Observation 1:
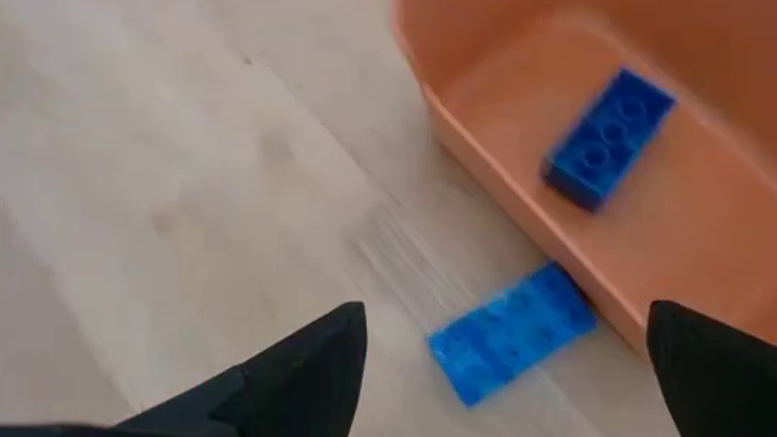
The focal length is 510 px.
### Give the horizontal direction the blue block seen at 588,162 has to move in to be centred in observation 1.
left

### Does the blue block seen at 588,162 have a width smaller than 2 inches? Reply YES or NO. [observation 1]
YES

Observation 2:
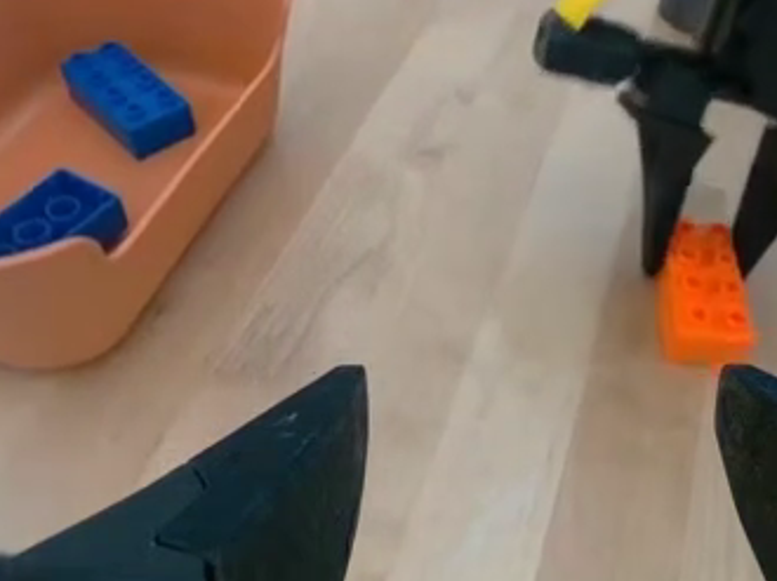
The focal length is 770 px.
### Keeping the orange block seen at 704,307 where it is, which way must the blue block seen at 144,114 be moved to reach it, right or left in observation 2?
right

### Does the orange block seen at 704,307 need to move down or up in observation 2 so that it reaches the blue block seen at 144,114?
up

